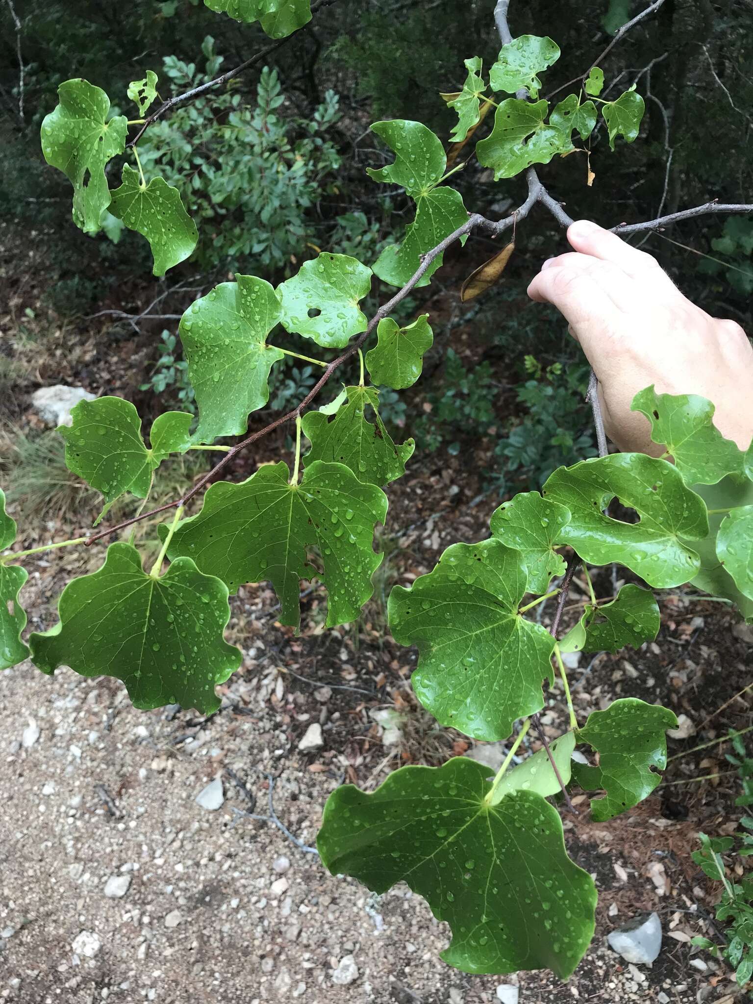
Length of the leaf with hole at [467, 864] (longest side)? About 11 cm, I think.
